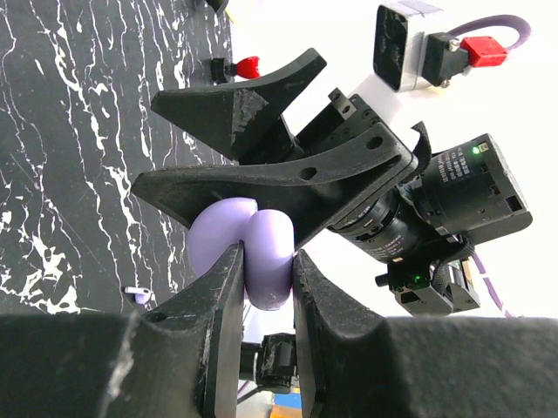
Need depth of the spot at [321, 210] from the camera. Roughly 16.8 centimeters.
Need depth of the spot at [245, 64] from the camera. Roughly 53.9 centimeters.
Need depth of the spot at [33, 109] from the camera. Roughly 23.3 centimeters.
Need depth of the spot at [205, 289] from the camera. Roughly 9.7 centimeters.
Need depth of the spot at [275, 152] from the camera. Roughly 23.7 centimeters.
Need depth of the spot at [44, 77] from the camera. Roughly 24.2 centimeters.
